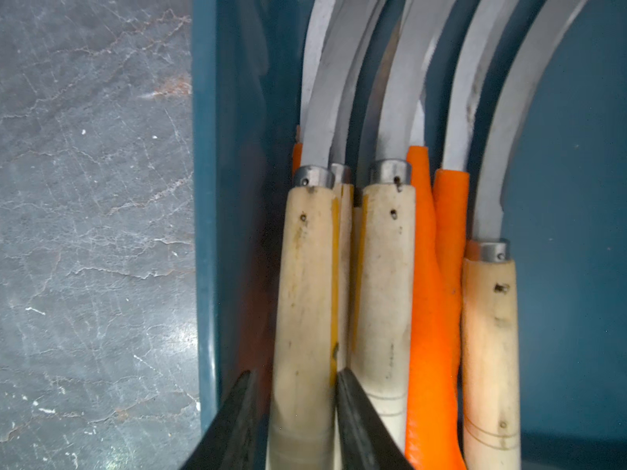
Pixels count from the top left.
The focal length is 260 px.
1. In the left-right direction, how far is the pale wood handle near x=306, y=284 from the fingers, in inches?
right by 0.1 in
2. What is the depth gap between the gripper fingertips and the pale wood handle near x=306, y=284, along the approach direction only, in inches?
0.4 in
3. To aim straight at the pale wood handle near x=306, y=284, how far up or down in the tool frame should the gripper travel, in inches?
up by 1.3 in
